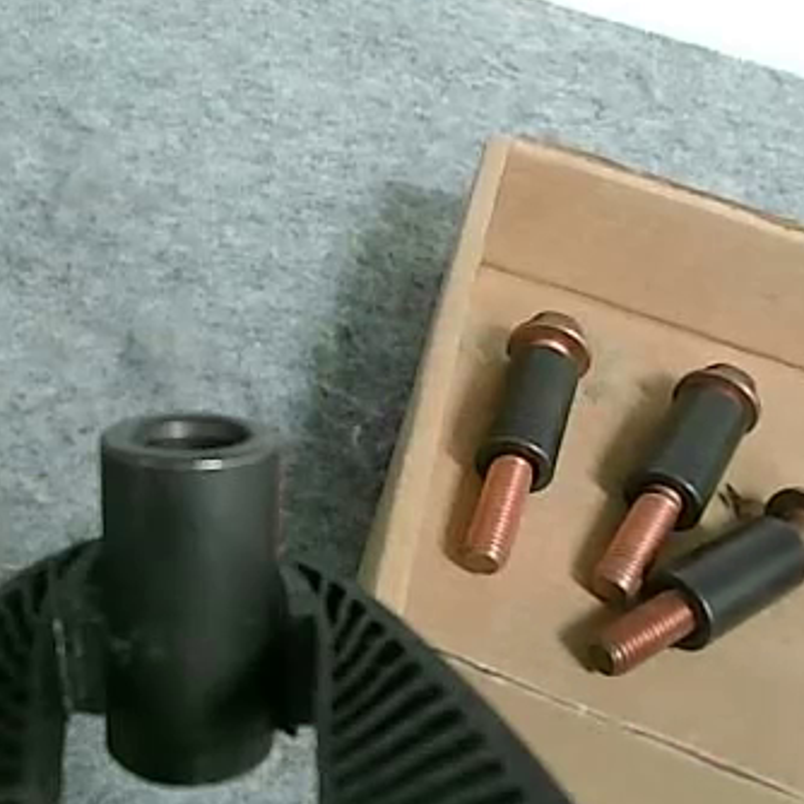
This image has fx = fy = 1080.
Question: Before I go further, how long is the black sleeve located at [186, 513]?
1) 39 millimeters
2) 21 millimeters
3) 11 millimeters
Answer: 1) 39 millimeters

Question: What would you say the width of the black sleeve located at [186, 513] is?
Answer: 24 millimeters

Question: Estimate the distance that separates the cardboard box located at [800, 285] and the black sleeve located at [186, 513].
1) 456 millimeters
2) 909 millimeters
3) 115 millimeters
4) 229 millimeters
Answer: 4) 229 millimeters

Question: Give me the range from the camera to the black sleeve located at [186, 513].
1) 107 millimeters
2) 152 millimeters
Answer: 1) 107 millimeters

